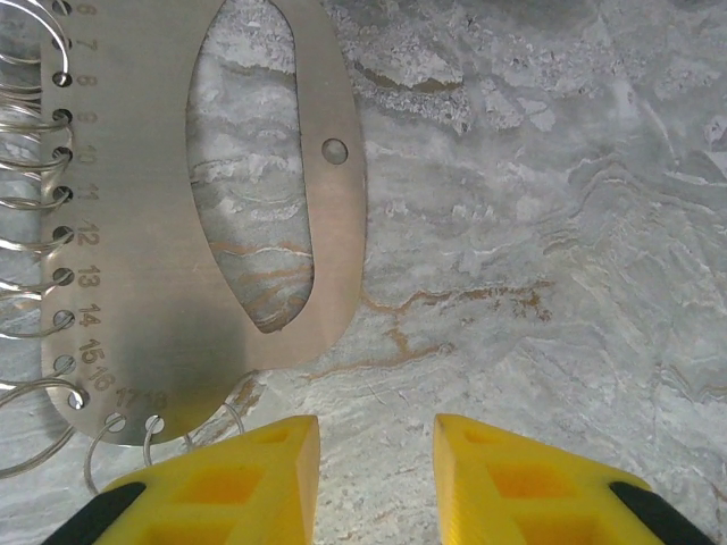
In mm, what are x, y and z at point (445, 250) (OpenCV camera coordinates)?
(25, -7, 143)

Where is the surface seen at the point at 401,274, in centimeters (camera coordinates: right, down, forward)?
(1.0, 0.0, 13.7)

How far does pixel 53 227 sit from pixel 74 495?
0.064 meters

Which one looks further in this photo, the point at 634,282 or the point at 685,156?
the point at 685,156

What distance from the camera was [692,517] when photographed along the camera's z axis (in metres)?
0.159

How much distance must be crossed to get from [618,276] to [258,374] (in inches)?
5.28

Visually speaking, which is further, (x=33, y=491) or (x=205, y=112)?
(x=205, y=112)

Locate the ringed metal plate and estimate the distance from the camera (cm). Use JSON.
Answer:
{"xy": [136, 284], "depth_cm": 11.2}

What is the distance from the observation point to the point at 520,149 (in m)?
0.160

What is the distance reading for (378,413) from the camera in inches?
5.03

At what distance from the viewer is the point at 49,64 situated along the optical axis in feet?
0.374

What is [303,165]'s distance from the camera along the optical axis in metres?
0.132

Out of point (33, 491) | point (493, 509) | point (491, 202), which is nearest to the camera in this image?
point (493, 509)

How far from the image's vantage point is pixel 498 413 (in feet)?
0.460

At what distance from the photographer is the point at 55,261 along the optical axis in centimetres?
10.7

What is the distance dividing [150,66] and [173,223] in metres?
0.045

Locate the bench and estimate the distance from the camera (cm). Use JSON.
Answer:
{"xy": [545, 227], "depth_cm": 15.8}

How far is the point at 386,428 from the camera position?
12.8 cm

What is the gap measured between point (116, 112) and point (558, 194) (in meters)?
0.144
